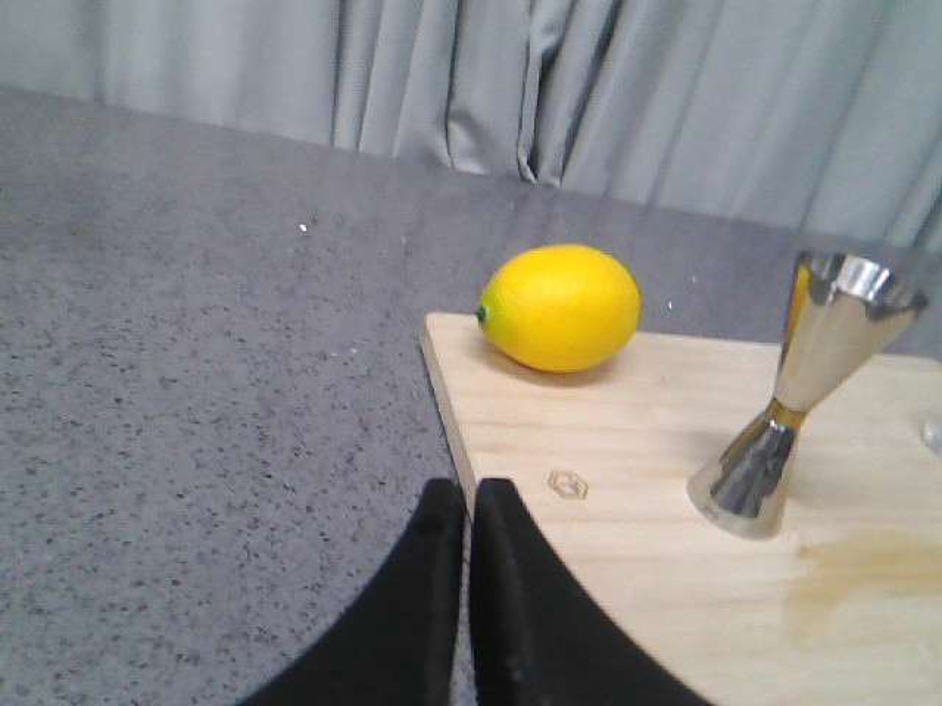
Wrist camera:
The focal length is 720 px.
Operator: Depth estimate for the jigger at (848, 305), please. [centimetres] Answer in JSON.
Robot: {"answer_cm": 25}
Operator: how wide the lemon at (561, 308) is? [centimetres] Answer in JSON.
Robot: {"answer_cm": 8}
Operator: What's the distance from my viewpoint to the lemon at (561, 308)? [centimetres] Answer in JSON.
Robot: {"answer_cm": 34}
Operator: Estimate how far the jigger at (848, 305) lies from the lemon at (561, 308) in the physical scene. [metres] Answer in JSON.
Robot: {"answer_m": 0.13}
